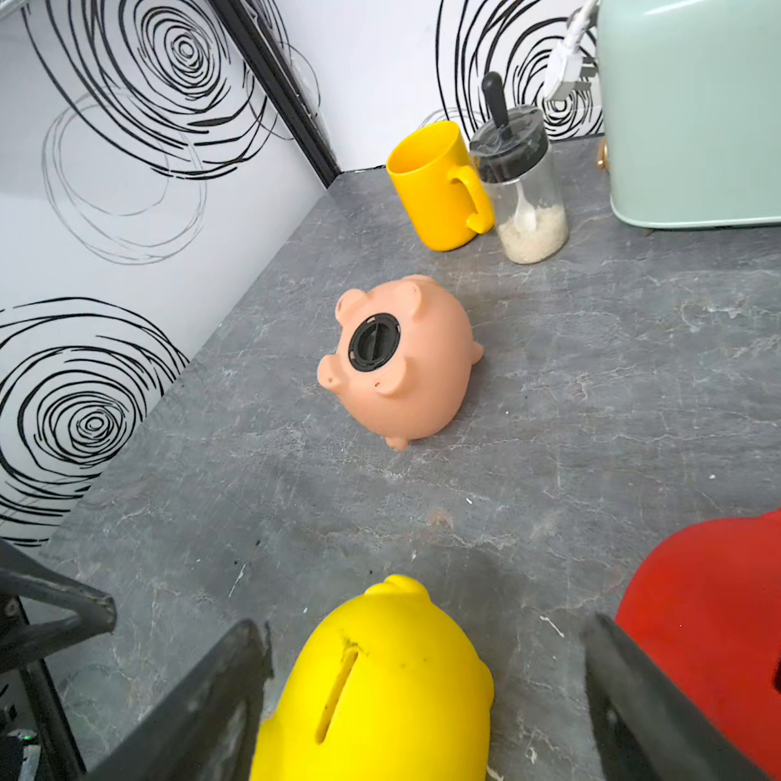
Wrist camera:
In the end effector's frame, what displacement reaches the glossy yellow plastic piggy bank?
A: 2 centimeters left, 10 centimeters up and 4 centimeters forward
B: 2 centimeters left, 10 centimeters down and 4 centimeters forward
B
